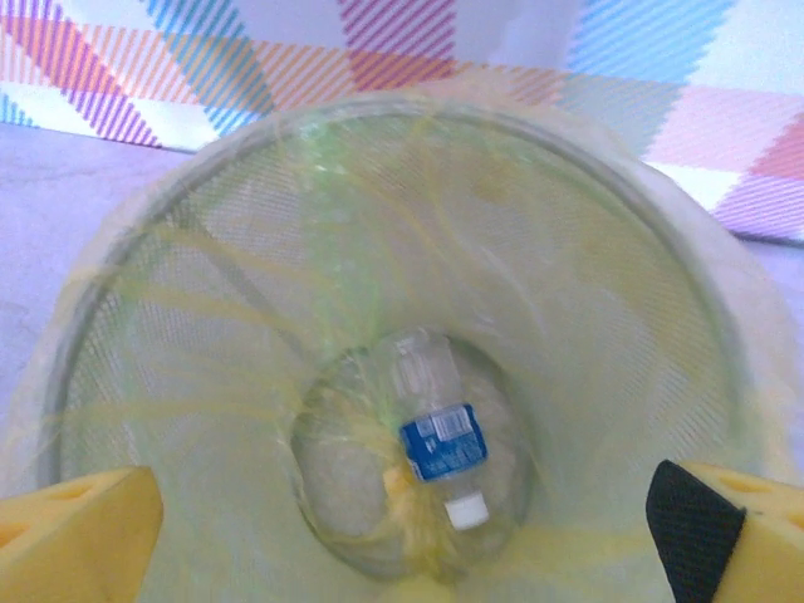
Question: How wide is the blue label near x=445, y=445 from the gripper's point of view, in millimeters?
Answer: 61 mm

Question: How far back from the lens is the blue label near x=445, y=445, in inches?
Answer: 15 in

